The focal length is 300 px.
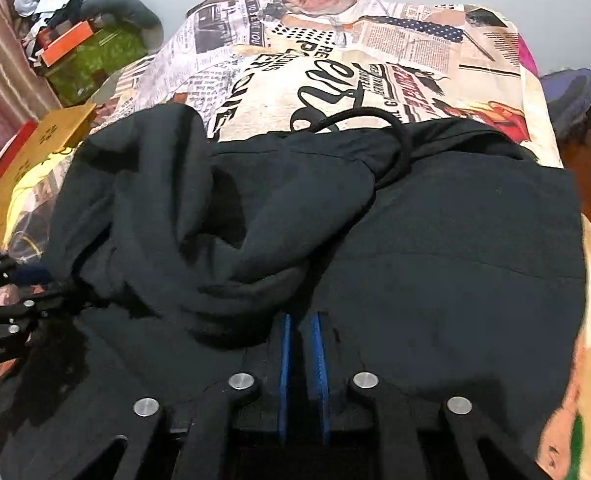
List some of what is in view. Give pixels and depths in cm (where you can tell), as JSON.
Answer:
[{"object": "green bag", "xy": [99, 56], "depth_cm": 105.1}, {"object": "newspaper-print cover", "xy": [355, 66], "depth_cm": 34.1}, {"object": "cardboard box", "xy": [41, 144]}, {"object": "folded cloth", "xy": [217, 237]}, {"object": "black drawstring", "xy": [369, 111]}]

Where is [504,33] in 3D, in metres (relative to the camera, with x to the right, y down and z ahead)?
(0.430, -0.433, 0.399)

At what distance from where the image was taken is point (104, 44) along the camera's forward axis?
3.435ft

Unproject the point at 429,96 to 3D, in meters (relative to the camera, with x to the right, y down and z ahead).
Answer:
(0.184, -0.200, 0.355)

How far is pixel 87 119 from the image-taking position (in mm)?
630

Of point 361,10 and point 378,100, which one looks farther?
point 361,10

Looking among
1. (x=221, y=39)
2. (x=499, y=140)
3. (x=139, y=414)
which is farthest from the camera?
(x=221, y=39)

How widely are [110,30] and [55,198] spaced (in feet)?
4.276

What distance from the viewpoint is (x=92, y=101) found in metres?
0.850

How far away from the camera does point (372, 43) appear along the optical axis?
1.441ft

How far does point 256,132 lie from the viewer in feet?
0.943

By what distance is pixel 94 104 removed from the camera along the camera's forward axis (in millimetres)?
642

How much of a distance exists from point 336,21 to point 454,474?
25.79 inches

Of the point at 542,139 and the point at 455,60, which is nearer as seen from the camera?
the point at 542,139

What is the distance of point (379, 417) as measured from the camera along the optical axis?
6.2 cm

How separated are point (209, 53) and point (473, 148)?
48.0 cm

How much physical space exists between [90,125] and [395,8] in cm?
80.1

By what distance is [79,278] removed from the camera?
0.156 meters
